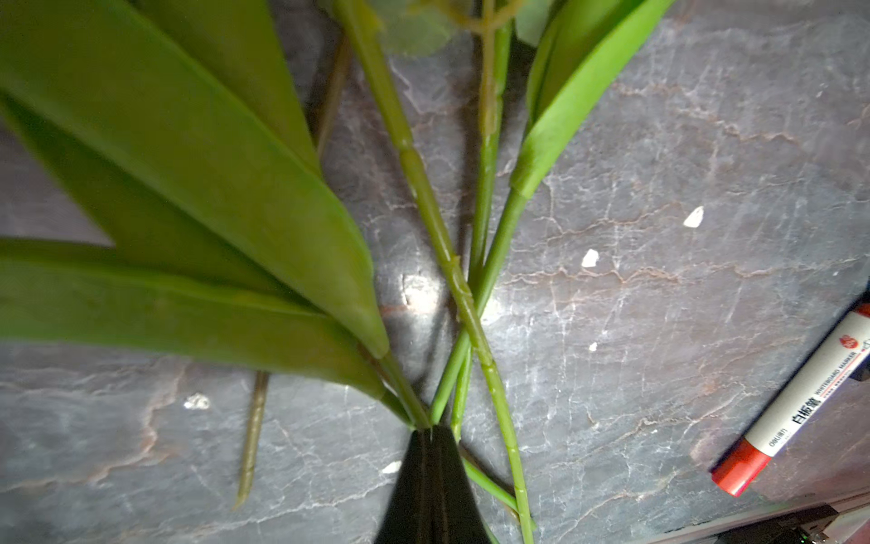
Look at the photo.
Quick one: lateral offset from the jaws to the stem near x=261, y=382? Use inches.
It comes to 2.2 in left.
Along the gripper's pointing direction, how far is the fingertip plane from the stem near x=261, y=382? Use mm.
The stem near x=261, y=382 is 12 mm ahead.
